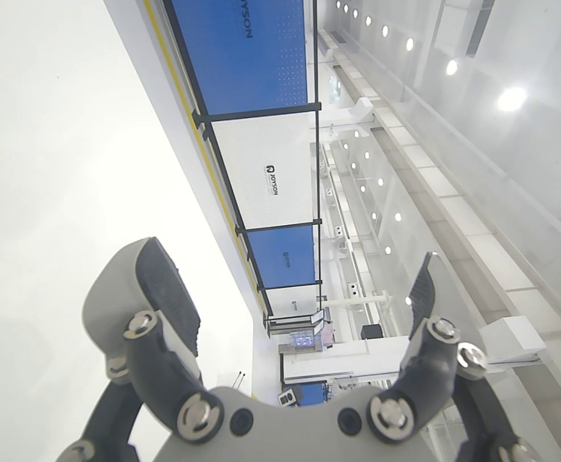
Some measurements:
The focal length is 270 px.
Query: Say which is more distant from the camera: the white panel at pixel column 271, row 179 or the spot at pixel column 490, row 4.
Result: the spot at pixel column 490, row 4
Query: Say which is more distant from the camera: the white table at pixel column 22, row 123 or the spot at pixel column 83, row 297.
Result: the spot at pixel column 83, row 297
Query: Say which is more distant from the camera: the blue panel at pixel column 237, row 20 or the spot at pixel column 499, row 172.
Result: the spot at pixel column 499, row 172
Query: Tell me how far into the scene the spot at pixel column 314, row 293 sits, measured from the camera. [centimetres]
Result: 381.1 centimetres
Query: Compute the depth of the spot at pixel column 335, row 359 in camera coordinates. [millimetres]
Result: 4195 millimetres
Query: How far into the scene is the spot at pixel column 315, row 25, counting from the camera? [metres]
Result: 1.869 metres
